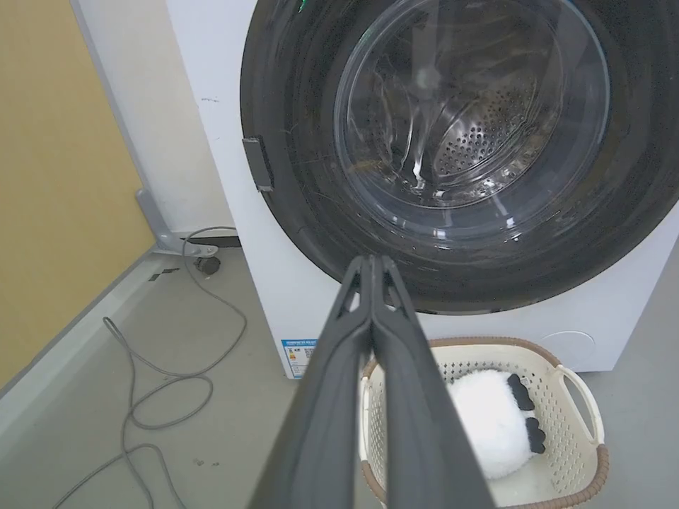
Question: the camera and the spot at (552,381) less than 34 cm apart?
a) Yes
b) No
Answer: b)

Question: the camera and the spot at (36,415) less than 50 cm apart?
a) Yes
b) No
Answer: b)

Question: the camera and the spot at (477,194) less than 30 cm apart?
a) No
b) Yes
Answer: a)

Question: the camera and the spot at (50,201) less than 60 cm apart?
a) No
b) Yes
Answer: a)

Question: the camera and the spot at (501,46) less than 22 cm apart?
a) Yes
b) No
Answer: b)

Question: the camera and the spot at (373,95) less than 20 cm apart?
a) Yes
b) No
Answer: b)

